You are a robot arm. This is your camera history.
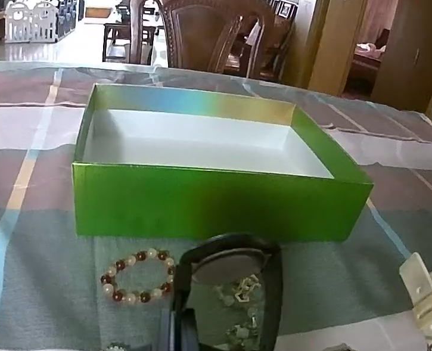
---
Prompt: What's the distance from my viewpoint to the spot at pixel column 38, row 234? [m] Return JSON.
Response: {"value_m": 0.288}

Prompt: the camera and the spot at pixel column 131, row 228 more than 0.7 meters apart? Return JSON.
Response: {"value": false}

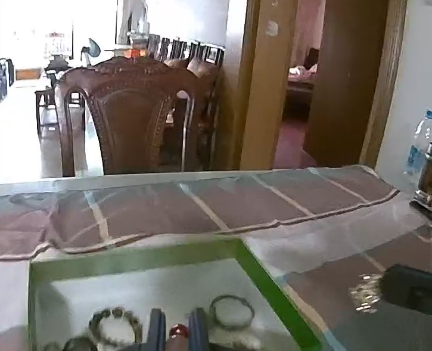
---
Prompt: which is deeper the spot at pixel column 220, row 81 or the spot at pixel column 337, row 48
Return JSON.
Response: {"value": "spot at pixel column 337, row 48"}

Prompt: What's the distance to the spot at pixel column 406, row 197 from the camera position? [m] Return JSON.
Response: {"value_m": 0.864}

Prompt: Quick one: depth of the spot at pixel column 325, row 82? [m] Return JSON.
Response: {"value_m": 3.402}

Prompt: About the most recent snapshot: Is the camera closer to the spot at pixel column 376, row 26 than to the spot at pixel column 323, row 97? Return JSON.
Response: {"value": true}

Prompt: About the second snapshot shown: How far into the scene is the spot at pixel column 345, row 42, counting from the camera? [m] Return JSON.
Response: {"value_m": 3.141}

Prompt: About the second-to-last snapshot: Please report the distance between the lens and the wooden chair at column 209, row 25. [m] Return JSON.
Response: {"value_m": 1.073}

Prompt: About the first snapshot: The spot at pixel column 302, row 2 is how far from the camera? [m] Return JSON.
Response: {"value_m": 2.378}

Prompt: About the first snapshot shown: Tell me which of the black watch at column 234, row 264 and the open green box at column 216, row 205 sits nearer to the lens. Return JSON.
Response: {"value": "black watch"}

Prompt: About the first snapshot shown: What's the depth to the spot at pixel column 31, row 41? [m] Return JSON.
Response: {"value_m": 4.147}

